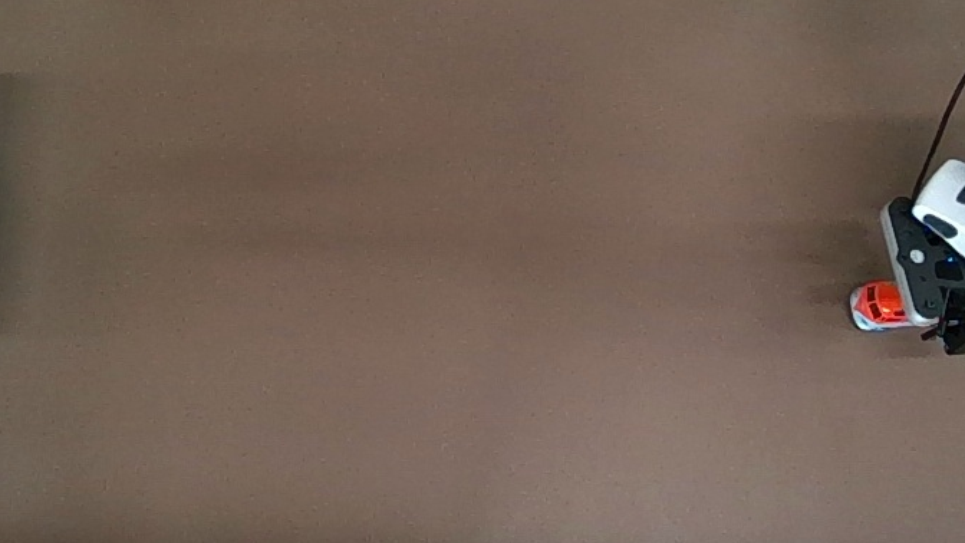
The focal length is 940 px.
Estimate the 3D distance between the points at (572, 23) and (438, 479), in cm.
58.5
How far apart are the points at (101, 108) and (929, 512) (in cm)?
105.5
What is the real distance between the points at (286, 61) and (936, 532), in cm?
91.9
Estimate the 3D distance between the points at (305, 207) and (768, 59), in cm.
60.5
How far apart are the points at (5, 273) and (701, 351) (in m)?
0.807
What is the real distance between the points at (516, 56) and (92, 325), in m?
0.598
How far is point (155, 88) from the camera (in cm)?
116.5
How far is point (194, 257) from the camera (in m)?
1.096
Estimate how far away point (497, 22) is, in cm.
119.3
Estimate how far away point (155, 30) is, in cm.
118.7
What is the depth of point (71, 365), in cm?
105.0
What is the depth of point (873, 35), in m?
1.184
